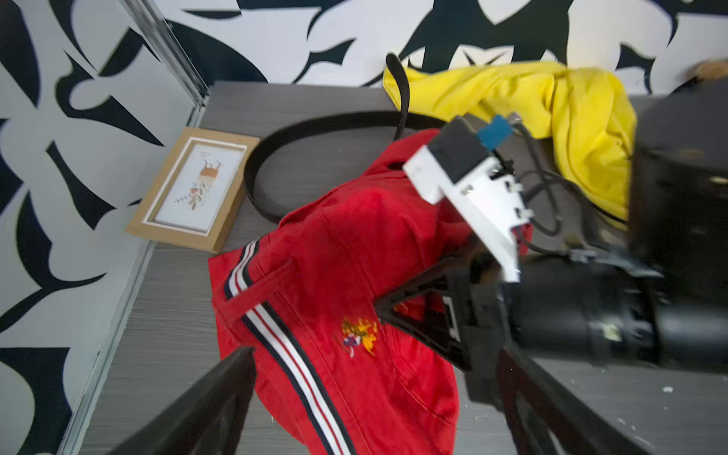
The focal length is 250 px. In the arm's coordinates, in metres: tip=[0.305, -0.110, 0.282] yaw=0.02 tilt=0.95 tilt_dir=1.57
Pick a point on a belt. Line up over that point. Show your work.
Belt: at (256, 160)
Going straight down, the gripper lands at: (365, 360)
Gap right in the image ≈ -0.191 m
Gap up in the image ≈ 0.293 m
Image right, in the arm's axes = (cos(yaw), sin(yaw)) = (cos(0.02), sin(0.02)) = (1.000, 0.020)
Image up, in the arm's axes = (-sin(yaw), cos(yaw)) = (-0.020, 1.000)
Move = gap right × image right + gap up × image up = -0.191 × (1.000, 0.020) + 0.293 × (-0.020, 1.000) = (-0.197, 0.289) m
Target = tip + move = (0.305, -0.110) + (-0.197, 0.289) = (0.108, 0.179) m
Length of the move = √((-0.197)² + 0.289²) = 0.350 m
Already lined up (within 0.02 m)? 0.350 ≥ 0.02, so no
